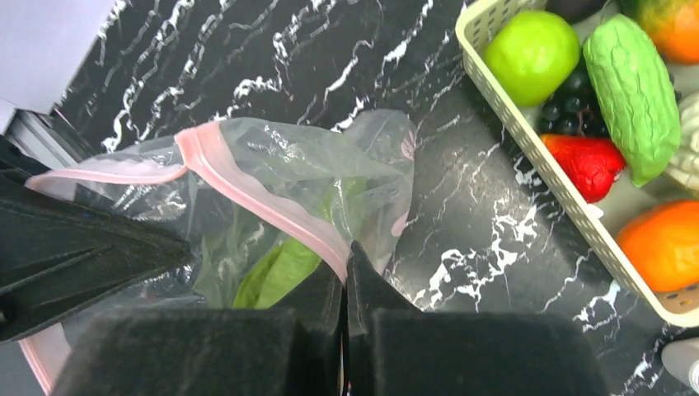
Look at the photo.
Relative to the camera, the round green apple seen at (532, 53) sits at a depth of 287 mm.
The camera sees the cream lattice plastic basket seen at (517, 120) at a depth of 288 mm.
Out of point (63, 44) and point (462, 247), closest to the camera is point (462, 247).
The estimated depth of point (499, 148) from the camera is 365 mm.
